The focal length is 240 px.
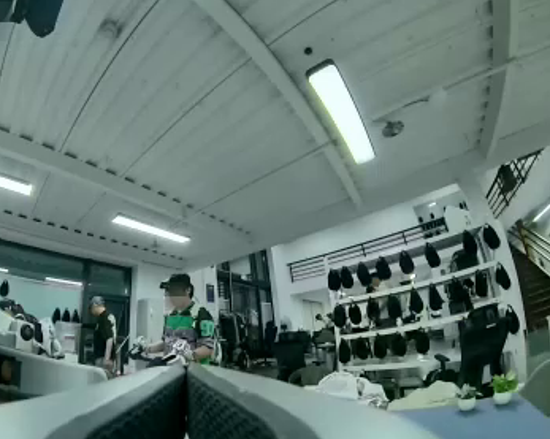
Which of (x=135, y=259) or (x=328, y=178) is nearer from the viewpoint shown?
(x=328, y=178)

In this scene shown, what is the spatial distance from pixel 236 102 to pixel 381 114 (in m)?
1.419

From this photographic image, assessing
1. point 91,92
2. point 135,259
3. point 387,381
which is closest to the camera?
point 91,92

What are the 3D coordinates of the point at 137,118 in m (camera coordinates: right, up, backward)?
(-1.092, 0.905, -1.732)

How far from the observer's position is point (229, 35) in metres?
1.402

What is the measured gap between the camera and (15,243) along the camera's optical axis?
2.301 meters

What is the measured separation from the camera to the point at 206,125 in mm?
2041

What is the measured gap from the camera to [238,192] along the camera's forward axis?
10.230 ft

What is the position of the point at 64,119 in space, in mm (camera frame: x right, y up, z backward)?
(-1676, 940, -1443)

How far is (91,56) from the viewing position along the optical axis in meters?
1.152

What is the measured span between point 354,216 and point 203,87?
283.5cm

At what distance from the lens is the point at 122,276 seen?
393.6 cm

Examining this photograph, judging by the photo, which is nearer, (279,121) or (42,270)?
(279,121)

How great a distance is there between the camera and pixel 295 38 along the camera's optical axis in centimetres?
155.5

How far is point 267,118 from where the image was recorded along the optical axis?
2133mm

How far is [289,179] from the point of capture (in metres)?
3.081

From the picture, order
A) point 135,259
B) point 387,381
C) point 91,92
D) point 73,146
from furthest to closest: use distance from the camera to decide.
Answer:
point 135,259 → point 387,381 → point 73,146 → point 91,92

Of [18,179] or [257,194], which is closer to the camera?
[18,179]

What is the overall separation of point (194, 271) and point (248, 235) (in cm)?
169.2

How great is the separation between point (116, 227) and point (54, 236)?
1.104 m

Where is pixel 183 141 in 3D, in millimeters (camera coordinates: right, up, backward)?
(-826, 762, -2126)

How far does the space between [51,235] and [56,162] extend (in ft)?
6.469

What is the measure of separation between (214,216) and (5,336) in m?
3.510
